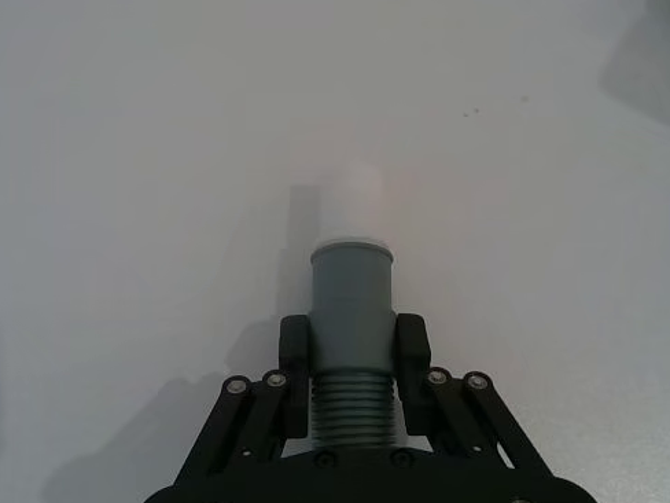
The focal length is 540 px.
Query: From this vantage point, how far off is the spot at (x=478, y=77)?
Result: 23.6 centimeters
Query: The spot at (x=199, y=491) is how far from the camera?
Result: 10.2 centimeters
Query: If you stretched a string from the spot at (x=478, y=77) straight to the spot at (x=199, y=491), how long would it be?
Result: 20.1 centimeters
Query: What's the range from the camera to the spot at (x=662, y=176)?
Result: 23.0 centimeters
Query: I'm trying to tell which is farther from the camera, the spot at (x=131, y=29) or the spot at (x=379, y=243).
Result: the spot at (x=131, y=29)
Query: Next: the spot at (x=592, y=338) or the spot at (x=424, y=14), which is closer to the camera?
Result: the spot at (x=592, y=338)
